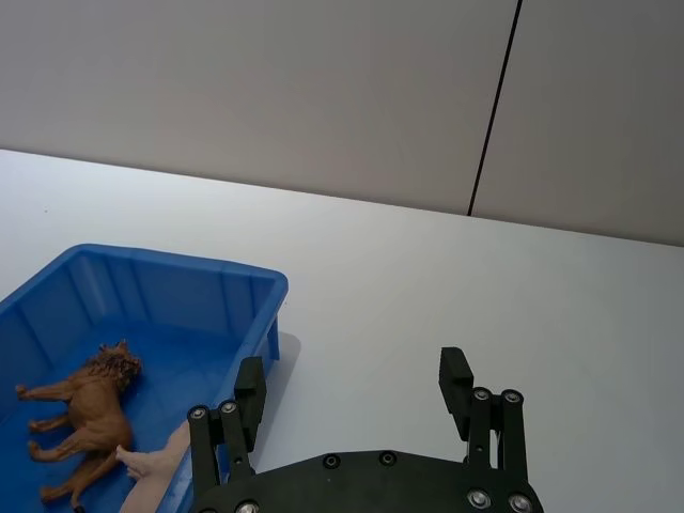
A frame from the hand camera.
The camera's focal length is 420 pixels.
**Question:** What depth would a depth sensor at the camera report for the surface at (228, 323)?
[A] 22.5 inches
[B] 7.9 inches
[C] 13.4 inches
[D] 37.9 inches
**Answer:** C

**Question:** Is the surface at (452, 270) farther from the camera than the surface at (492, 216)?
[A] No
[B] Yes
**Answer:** A

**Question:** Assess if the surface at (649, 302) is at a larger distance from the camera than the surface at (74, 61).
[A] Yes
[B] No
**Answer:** B

